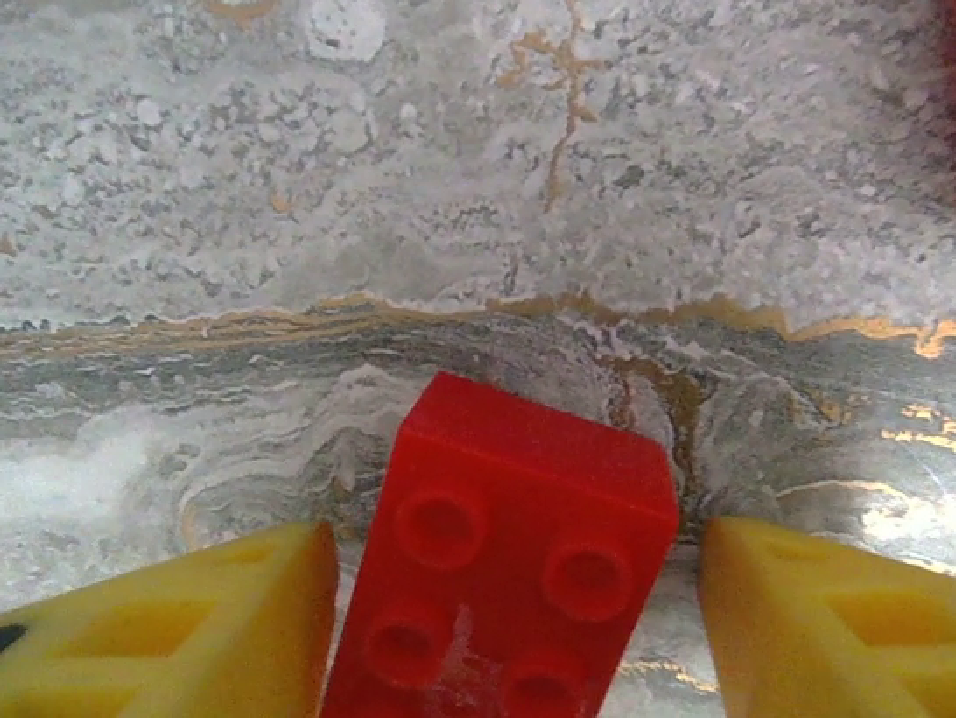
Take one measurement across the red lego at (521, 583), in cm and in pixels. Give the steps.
True size: about 3.1 cm
Endpoints: (368, 540), (637, 617)
Size in pixels = sqrt((637 - 368)^2 + (617 - 540)^2) = 280 px
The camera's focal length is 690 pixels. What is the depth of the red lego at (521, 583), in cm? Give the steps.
Distance from the camera = focal length * true size / size in pixels = 690 * 3.1 / 280 = 7.6 cm
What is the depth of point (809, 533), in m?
0.090
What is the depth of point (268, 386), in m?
0.096
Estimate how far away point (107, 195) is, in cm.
9.3
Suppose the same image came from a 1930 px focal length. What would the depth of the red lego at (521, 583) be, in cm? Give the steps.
Distance from the camera = focal length * true size / size in pixels = 1930 * 3.1 / 280 = 21.4 cm
